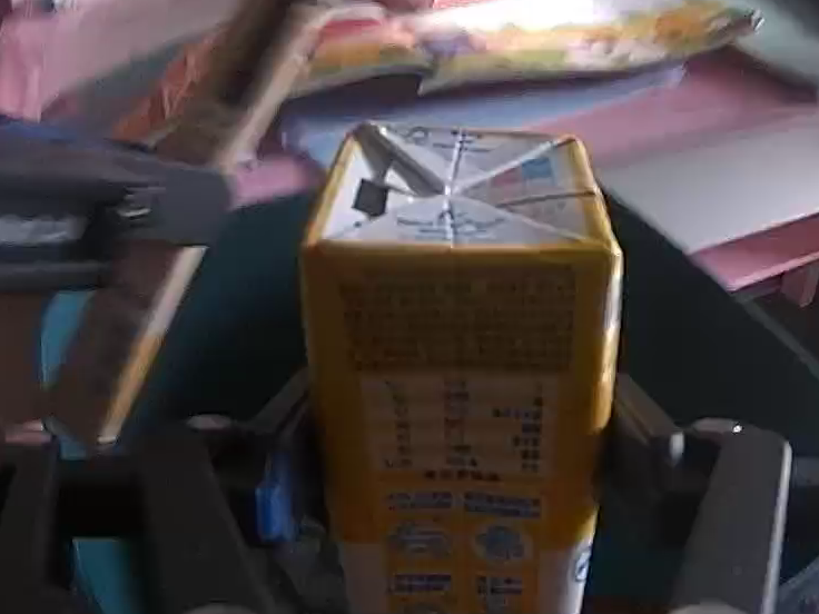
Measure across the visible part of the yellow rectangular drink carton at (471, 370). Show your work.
Real span: about 3.9 cm
Edges: (308, 368), (615, 372)
Apparent span = sqrt((615 - 308)^2 + (372 - 368)^2) = 307 px
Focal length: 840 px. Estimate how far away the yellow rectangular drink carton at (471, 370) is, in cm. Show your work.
Distance = focal length * real span / apparent span = 840 * 3.9 / 307 = 10.7 cm
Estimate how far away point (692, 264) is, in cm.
30.0
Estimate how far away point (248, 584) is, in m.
0.062
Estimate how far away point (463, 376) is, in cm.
10.2
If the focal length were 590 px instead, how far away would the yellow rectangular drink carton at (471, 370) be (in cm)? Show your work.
Distance = focal length * real span / apparent span = 590 * 3.9 / 307 = 7.5 cm
